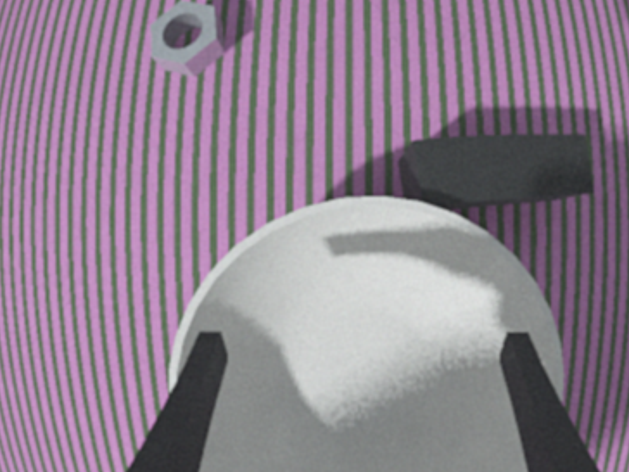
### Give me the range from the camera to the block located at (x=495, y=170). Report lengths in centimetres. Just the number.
15.1

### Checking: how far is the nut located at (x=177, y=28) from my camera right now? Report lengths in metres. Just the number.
0.192

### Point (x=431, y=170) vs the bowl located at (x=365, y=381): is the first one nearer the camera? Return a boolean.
True

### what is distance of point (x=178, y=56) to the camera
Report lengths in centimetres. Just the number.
18.1

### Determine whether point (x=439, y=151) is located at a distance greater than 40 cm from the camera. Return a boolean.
False

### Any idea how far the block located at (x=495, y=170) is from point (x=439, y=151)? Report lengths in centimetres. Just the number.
2.3

